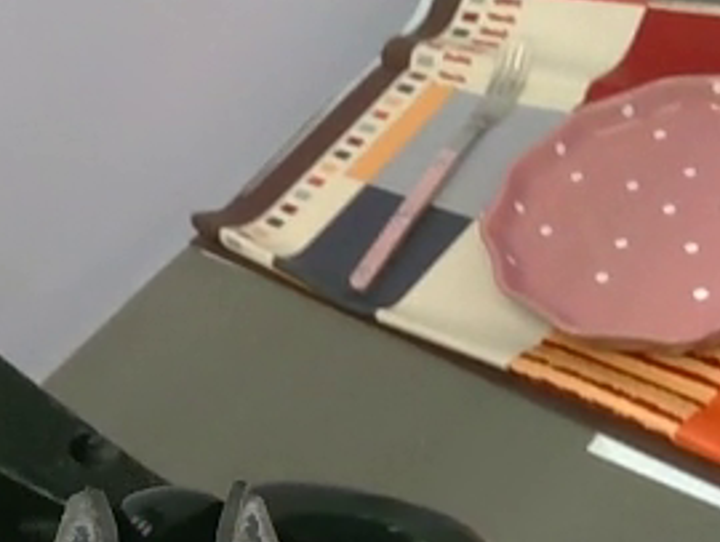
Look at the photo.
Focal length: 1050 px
How far does the camera sit from the spot at pixel x=404, y=271?
Answer:
63.5 centimeters.
Which is farther from the spot the photo was taken from, the spot at pixel x=380, y=228 or the spot at pixel x=662, y=297?
Answer:
The spot at pixel x=380, y=228.
Give an estimate of the distance between the spot at pixel x=404, y=271 and the spot at pixel x=294, y=377.
Answer:
9.2 centimeters.
camera to the spot at pixel x=508, y=217 distance pls
Answer:
62.2 centimeters.
Quick one: depth of the spot at pixel x=294, y=377?
Answer:
60.7 centimeters.
